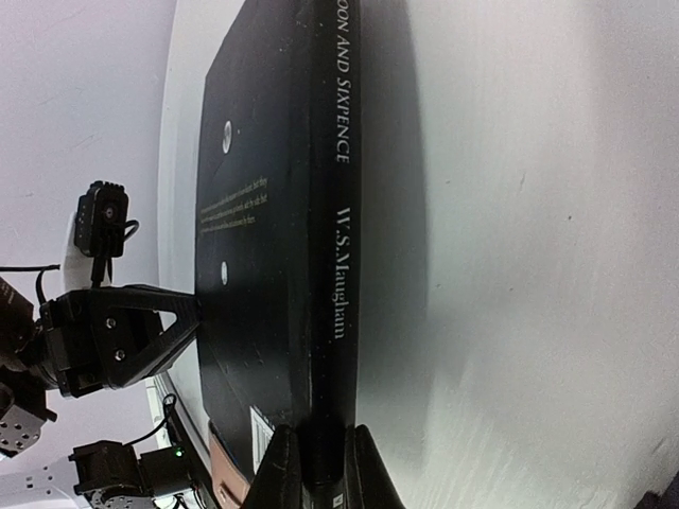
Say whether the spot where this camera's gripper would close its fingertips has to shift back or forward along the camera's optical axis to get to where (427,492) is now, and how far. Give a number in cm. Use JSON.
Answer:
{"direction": "forward", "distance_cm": 2.1}

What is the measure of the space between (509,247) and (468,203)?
1.8 cm

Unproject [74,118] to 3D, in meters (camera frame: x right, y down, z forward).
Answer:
(-0.331, -0.177, 0.368)

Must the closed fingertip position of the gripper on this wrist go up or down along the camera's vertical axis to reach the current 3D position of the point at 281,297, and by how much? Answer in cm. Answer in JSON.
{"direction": "up", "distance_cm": 4.0}

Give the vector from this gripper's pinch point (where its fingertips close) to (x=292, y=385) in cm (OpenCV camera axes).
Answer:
(-1.3, -1.6, 0.1)

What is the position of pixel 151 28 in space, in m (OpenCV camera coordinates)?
(-0.246, -0.310, 0.390)

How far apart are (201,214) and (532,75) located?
0.19 metres

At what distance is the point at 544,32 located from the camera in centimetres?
7.1

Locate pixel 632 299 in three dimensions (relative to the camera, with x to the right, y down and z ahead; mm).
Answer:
(68, 10, 62)

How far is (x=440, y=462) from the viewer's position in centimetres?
11.0

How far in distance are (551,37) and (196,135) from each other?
28.8 centimetres

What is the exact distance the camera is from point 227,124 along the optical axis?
6.09 inches

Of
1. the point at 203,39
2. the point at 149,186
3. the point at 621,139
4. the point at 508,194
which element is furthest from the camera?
the point at 149,186

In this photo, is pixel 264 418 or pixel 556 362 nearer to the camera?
pixel 556 362

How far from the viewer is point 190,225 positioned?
0.32 m

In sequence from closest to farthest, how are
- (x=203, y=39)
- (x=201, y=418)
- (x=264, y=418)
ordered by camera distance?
(x=264, y=418) < (x=203, y=39) < (x=201, y=418)

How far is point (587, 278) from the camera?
2.82 inches

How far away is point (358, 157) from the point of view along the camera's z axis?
0.09 m

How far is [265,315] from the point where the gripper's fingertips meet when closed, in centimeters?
4.4

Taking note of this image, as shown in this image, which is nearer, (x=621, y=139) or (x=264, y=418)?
(x=621, y=139)

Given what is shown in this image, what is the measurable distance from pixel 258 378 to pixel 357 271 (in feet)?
0.20

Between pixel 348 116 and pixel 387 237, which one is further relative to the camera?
pixel 387 237

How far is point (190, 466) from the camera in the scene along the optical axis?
383 millimetres

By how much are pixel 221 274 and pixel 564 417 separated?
0.488 feet

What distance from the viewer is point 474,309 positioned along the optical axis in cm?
9.9

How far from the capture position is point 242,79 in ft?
0.45
